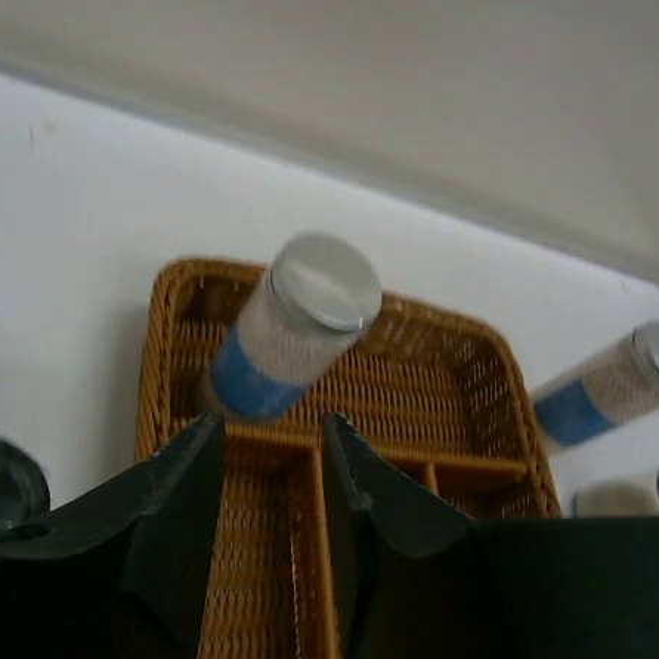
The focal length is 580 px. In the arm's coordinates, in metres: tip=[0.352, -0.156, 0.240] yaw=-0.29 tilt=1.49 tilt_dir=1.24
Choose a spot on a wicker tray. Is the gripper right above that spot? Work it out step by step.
Wicker tray: pixel (429, 386)
Where the gripper would land: (109, 597)
Gap right in the picture: about 0.228 m
Gap up in the picture: about 0.182 m
Picture right, in the arm's axes = (cos(yaw), sin(yaw)) = (cos(-0.29), sin(-0.29)) = (0.958, -0.286)
Picture up, in the arm's axes = (-sin(yaw), cos(yaw)) = (0.286, 0.958)
Move = gap right * picture right + gap up * picture up = 0.228 * (0.958, -0.286) + 0.182 * (0.286, 0.958) = (0.270, 0.109) m
Target = tip + move = (0.352, -0.156) + (0.270, 0.109) = (0.622, -0.047) m
Length of the move = sqrt(0.270^2 + 0.109^2) = 0.291 m
Lined up (within 0.02 m)? 0.291 >= 0.02, so no
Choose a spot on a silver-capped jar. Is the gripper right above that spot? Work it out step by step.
Silver-capped jar: pixel (315, 302)
Where the gripper would land: (109, 597)
Gap right in the picture: about 0.048 m
Gap up in the picture: about 0.105 m
Picture right, in the arm's axes = (cos(yaw), sin(yaw)) = (cos(-0.29), sin(-0.29)) = (0.958, -0.286)
Picture up, in the arm's axes = (-sin(yaw), cos(yaw)) = (0.286, 0.958)
Move = gap right * picture right + gap up * picture up = 0.048 * (0.958, -0.286) + 0.105 * (0.286, 0.958) = (0.076, 0.087) m
Target = tip + move = (0.352, -0.156) + (0.076, 0.087) = (0.428, -0.069) m
Length of the move = sqrt(0.076^2 + 0.087^2) = 0.116 m
Lined up (within 0.02 m)? 0.116 >= 0.02, so no
